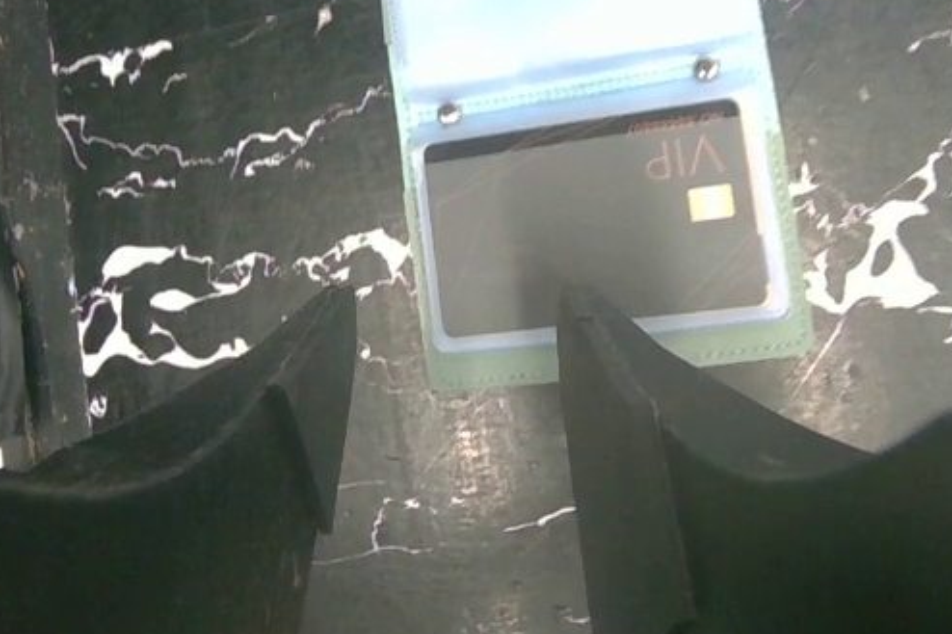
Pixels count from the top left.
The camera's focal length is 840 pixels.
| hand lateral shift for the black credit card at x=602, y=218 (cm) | 3.9 to the right |
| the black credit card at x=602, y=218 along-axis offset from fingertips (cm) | 5.6 |
